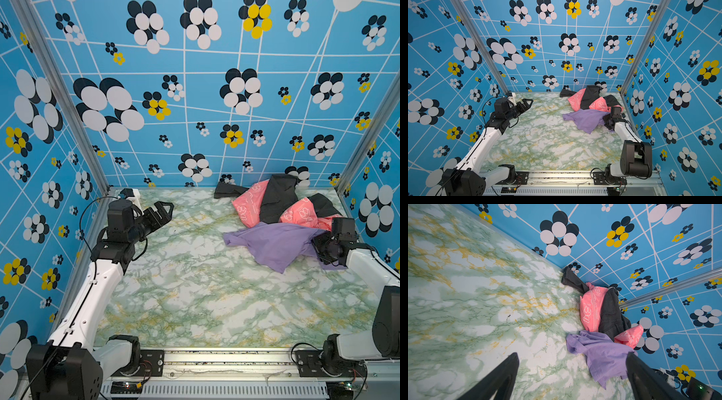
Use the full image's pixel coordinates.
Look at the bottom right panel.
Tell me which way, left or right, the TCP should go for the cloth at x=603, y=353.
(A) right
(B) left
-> (A)
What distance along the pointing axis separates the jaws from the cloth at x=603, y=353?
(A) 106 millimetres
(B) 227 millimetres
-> (B)
